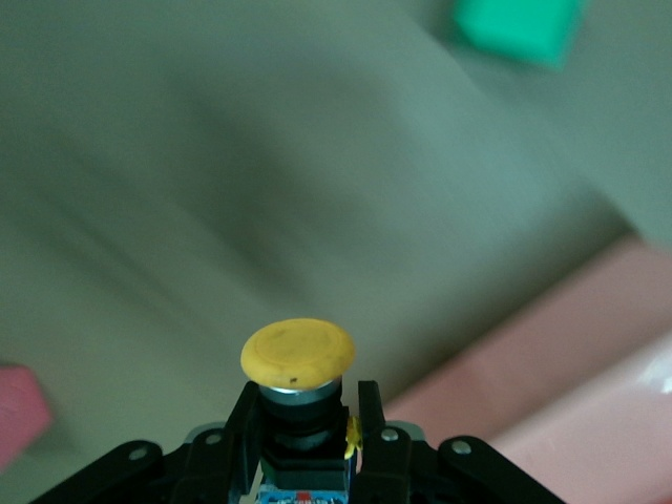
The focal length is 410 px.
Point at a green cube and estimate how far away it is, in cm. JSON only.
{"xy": [520, 27], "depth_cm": 19.3}
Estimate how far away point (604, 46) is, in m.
0.234
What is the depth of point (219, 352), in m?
0.333
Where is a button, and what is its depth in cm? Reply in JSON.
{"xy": [299, 362], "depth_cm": 13.4}
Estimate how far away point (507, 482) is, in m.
0.094
